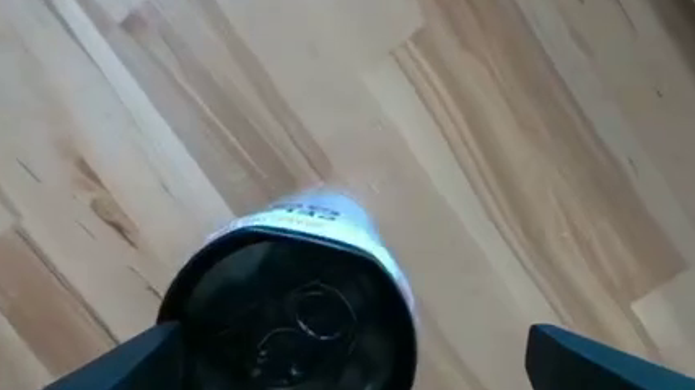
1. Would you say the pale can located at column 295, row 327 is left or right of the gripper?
left
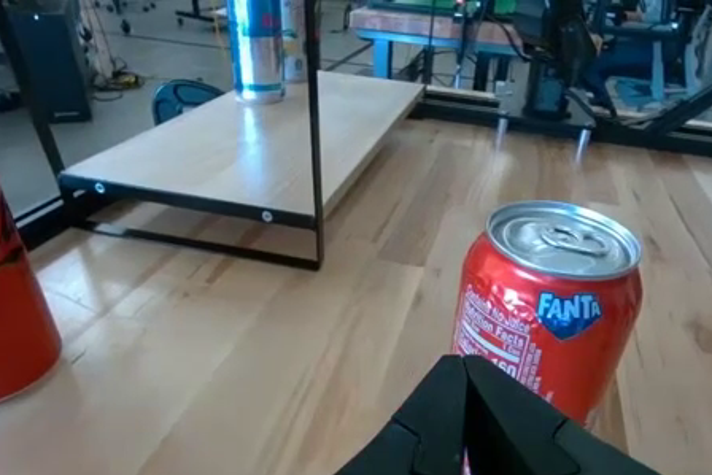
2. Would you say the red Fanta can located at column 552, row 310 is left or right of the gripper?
right
